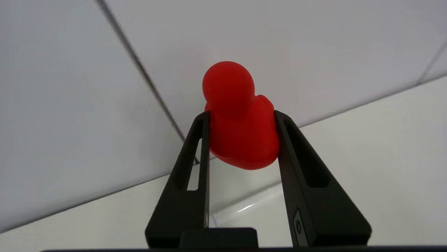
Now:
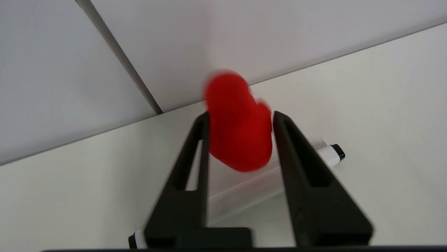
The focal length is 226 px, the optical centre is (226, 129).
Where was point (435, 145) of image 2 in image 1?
[344, 179]
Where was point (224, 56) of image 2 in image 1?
hidden
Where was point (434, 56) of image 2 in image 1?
[351, 126]
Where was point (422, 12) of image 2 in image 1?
[341, 103]
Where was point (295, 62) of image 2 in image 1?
hidden
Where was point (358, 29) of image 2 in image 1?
[304, 114]
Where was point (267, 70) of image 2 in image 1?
hidden
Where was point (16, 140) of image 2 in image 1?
[123, 180]
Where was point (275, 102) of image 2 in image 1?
hidden
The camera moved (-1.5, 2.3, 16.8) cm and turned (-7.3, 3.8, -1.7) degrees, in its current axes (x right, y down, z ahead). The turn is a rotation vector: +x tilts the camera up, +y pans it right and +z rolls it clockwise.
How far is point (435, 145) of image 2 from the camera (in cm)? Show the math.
In image 1: (344, 179)
Lens distortion: small
With the camera's turn undone = (344, 179) rotated by (7.3, -3.8, 1.7) degrees = (322, 151)
Parallax in x = 322 - 435 = -113 px
Pixels from centre = 322 - 226 = 96 px
Depth = (focal length × move right - pixels from centre × move ahead) / parallax = (226 × (-1.5) - 96 × 16.8) / (-113) = (-339 - 1612.8) / (-113) = -1951.8 / (-113) = 17.3 cm
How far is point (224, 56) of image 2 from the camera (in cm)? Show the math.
In image 1: hidden, so can't triangulate
Depth ≈ 17.8 cm
